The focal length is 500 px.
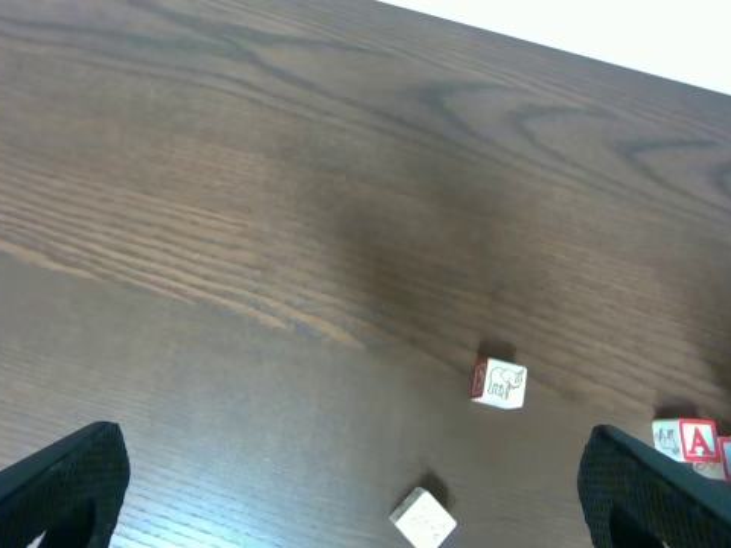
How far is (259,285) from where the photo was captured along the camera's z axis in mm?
396

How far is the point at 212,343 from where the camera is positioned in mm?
377

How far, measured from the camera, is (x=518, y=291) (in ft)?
1.384

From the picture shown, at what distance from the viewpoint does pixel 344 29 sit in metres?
0.487

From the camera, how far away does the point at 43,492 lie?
0.228 ft

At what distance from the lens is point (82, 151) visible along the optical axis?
41.3 cm

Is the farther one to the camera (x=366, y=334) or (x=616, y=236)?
(x=616, y=236)

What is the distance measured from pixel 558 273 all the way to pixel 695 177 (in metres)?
0.183

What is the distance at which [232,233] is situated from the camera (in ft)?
1.334

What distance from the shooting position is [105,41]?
450mm

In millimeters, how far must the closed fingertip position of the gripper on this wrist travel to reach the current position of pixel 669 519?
53

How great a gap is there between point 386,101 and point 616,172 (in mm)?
227

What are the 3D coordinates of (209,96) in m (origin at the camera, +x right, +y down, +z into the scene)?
(-0.142, -0.162, 0.445)

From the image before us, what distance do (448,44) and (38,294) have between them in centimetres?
43.4

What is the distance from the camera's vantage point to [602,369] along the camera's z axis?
410 millimetres

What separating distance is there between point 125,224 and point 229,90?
6.11 inches

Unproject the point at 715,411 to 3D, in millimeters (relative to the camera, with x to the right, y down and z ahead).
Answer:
(286, 113, 410)

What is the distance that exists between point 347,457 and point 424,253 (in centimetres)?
17.5

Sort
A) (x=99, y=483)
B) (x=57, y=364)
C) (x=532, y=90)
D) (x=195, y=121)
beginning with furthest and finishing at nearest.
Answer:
(x=532, y=90) > (x=195, y=121) > (x=57, y=364) > (x=99, y=483)

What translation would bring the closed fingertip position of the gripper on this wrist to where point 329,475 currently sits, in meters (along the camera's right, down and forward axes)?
(-0.022, 0.113, 0.263)

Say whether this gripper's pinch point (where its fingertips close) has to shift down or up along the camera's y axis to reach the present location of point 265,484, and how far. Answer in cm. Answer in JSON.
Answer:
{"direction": "down", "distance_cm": 11.7}

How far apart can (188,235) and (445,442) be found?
0.859 ft

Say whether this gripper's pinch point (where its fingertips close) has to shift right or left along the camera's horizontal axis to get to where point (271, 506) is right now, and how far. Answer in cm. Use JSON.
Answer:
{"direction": "left", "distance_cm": 6.2}

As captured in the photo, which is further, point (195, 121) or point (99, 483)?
point (195, 121)

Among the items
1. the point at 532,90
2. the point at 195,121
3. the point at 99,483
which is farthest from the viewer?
the point at 532,90

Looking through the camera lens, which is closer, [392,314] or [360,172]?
[392,314]

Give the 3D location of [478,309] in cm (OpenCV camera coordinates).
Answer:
(9.3, 3.0, 41.3)
